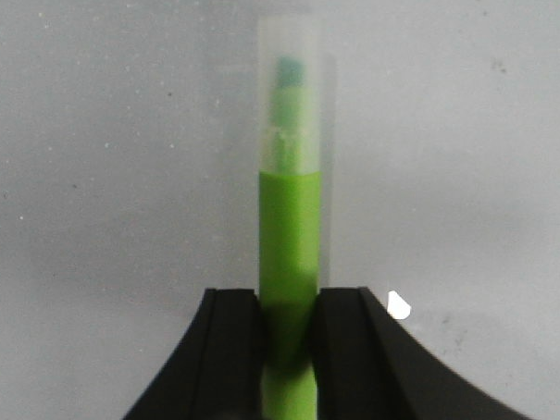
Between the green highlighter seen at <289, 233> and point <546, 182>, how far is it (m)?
0.072

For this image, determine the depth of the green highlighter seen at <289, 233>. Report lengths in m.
0.105

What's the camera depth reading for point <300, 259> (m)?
0.107

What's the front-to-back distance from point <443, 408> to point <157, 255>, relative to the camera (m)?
0.051

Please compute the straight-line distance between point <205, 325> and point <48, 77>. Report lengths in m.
0.073

